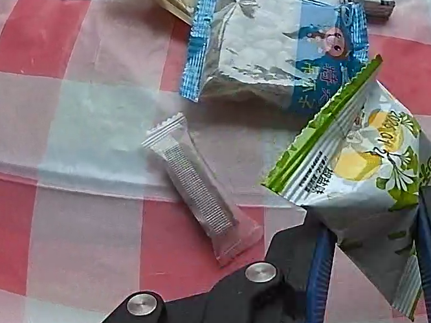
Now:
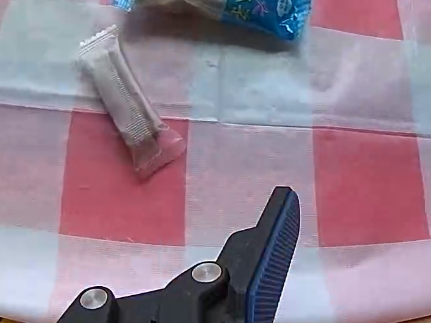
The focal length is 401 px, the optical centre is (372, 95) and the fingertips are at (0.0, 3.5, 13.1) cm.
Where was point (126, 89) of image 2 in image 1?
[203, 181]
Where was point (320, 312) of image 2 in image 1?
out of view
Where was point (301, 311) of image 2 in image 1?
out of view
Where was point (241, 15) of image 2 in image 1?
[307, 104]
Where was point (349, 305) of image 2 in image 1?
out of view
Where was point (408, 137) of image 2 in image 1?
out of view
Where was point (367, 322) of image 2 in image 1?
out of view
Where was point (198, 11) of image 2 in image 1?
[264, 101]
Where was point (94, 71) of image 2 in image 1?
[166, 162]
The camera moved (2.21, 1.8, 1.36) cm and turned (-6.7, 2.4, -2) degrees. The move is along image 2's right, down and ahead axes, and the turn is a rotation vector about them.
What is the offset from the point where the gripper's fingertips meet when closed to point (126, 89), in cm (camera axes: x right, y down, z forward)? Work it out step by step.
Same point in image 1: (203, 181)
Lens distortion: too large to triangulate
Depth ≈ 14.3 cm
Right of the camera ≈ -10.1 cm
Down from the camera ≈ -0.3 cm
From the fingertips = (right, down, depth) - fingertips = (-10.1, -0.3, 14.3) - (0.0, 3.5, 13.1) = (-10.1, -3.8, 1.2) cm
Would the fingertips close on that exact spot? no
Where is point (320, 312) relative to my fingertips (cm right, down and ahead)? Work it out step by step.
Same point in image 1: out of view, so can't triangulate
Depth ≈ 14.4 cm
Right of the camera ≈ -2.1 cm
Down from the camera ≈ 8.8 cm
From the fingertips = (right, down, depth) - fingertips = (-2.1, 8.8, 14.4) - (0.0, 3.5, 13.1) = (-2.1, 5.3, 1.3) cm
Would the fingertips close on that exact spot? no
